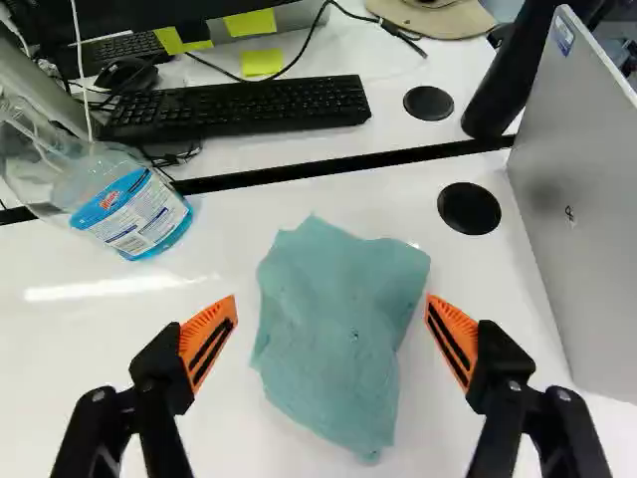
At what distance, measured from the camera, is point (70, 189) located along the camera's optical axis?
0.745 ft

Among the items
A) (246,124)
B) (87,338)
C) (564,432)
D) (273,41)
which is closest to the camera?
(564,432)

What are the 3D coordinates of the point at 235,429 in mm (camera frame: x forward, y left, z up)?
(254, 100, -196)

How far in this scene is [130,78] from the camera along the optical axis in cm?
42.7

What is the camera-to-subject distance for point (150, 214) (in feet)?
0.939

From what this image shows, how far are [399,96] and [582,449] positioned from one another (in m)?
0.502

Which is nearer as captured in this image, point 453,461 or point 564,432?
point 564,432

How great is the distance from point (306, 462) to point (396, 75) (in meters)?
0.615

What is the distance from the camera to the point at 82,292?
0.319 m

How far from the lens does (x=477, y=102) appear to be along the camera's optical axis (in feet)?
1.180

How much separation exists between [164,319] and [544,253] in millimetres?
483

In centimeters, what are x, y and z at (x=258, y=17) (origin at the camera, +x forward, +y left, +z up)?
(35.9, 10.7, 35.6)

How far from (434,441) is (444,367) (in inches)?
2.88

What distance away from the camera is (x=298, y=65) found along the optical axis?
1.558 feet

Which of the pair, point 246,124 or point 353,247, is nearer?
point 353,247

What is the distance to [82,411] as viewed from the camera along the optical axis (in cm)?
9.2

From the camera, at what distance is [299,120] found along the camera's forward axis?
0.393 meters

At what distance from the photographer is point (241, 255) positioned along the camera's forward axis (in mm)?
332

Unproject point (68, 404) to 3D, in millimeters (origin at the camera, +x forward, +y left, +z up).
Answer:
(267, 306, -185)

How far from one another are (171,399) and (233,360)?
7.42 inches

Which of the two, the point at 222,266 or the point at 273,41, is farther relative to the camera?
the point at 273,41

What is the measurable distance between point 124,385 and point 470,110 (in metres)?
0.612

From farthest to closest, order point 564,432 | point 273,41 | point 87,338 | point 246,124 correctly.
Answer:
1. point 273,41
2. point 246,124
3. point 87,338
4. point 564,432
